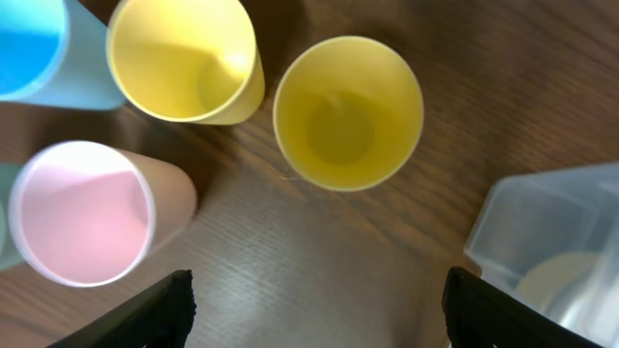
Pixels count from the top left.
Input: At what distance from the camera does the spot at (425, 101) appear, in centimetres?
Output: 24.1 centimetres
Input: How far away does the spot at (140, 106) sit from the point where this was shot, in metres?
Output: 0.161 metres
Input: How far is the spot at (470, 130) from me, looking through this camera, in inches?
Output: 9.5 inches
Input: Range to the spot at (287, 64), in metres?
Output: 0.244 metres
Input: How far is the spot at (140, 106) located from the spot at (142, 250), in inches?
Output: 3.0 inches
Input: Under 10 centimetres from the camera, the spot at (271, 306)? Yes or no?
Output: no
